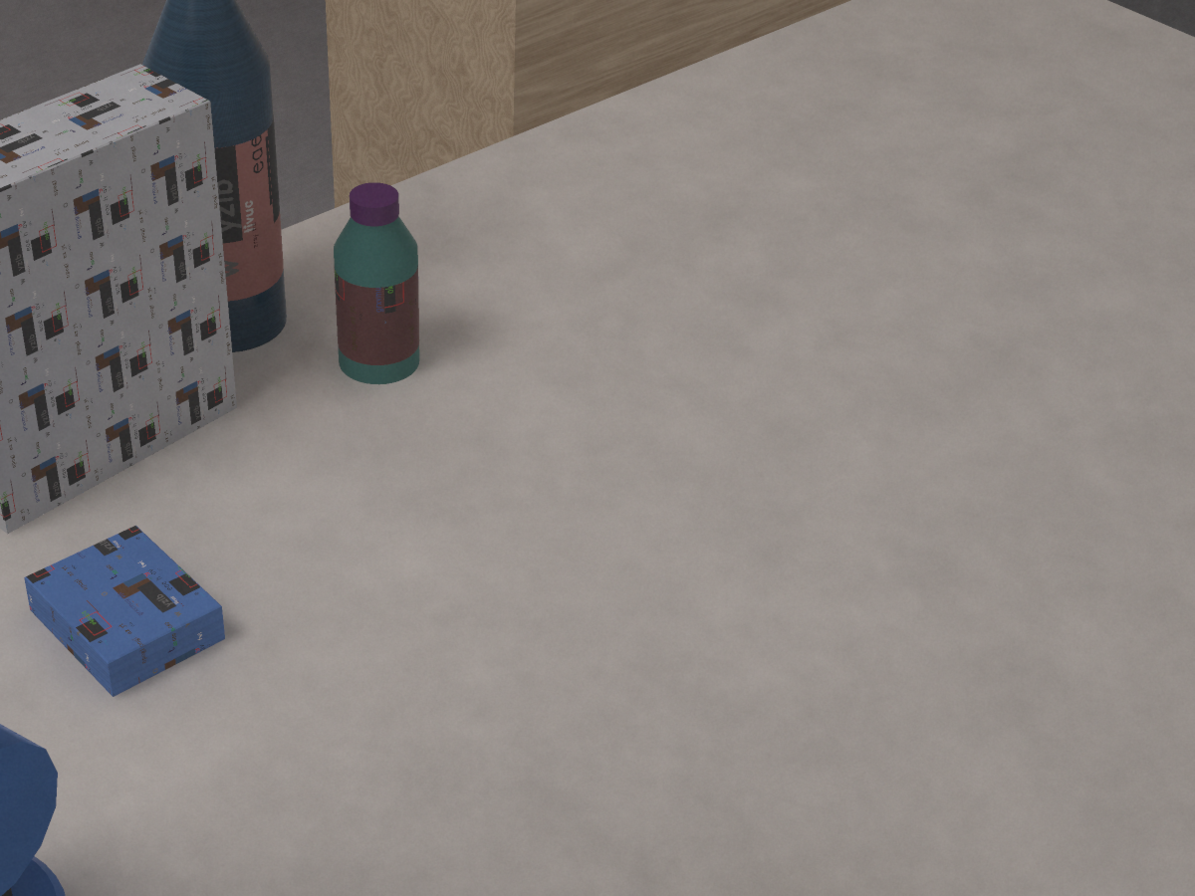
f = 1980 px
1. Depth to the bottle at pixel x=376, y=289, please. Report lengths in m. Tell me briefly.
1.21 m, roughly.
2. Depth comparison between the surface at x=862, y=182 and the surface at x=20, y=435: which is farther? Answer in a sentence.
It's the surface at x=862, y=182.
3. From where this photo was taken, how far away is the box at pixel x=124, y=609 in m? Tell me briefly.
1.05 m or so.
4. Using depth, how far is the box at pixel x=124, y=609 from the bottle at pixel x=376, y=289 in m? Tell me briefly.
Close to 0.27 m.
